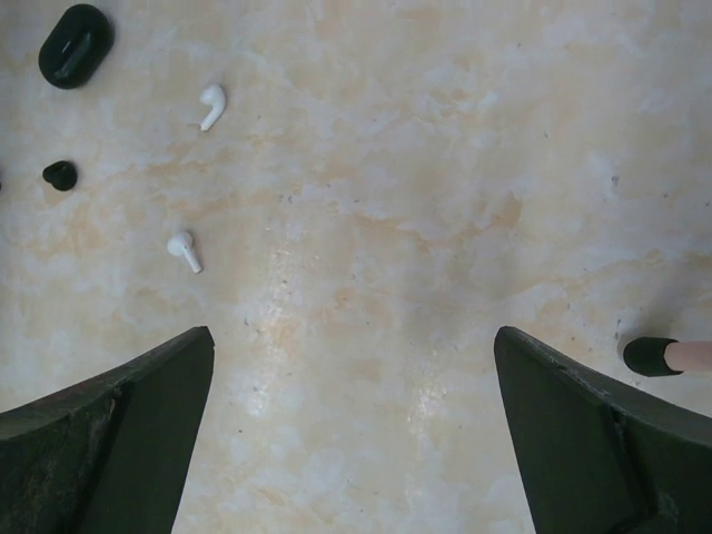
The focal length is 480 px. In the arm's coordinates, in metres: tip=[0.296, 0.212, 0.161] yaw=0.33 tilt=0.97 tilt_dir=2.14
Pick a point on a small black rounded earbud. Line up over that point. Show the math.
Small black rounded earbud: at (59, 172)
Spot straight below the gripper: (437, 318)
Error right in the image ≈ -0.288 m
Error up in the image ≈ 0.106 m
Image right, in the arm's axes = (cos(yaw), sin(yaw)) = (cos(0.33), sin(0.33)) = (0.946, 0.324)
Image up, in the arm's axes = (-sin(yaw), cos(yaw)) = (-0.324, 0.946)
Move = error right × image right + error up × image up = -0.288 × (0.946, 0.324) + 0.106 × (-0.324, 0.946) = (-0.307, 0.007) m
Target = tip + move = (0.296, 0.212) + (-0.307, 0.007) = (-0.011, 0.219) m
Distance to move = √((-0.307)² + 0.007²) = 0.307 m
Lined up before moving (within 0.02 m)? 0.307 ≥ 0.02, so no
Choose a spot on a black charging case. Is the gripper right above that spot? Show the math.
Black charging case: at (79, 43)
Spot straight below the gripper: (437, 318)
Error right in the image ≈ -0.255 m
Error up in the image ≈ 0.195 m
Image right, in the arm's axes = (cos(yaw), sin(yaw)) = (cos(0.33), sin(0.33)) = (0.946, 0.324)
Image up, in the arm's axes = (-sin(yaw), cos(yaw)) = (-0.324, 0.946)
Move = error right × image right + error up × image up = -0.255 × (0.946, 0.324) + 0.195 × (-0.324, 0.946) = (-0.304, 0.102) m
Target = tip + move = (0.296, 0.212) + (-0.304, 0.102) = (-0.008, 0.314) m
Distance to move = √((-0.304)² + 0.102²) = 0.321 m
Lined up (within 0.02 m)? 0.321 ≥ 0.02, so no
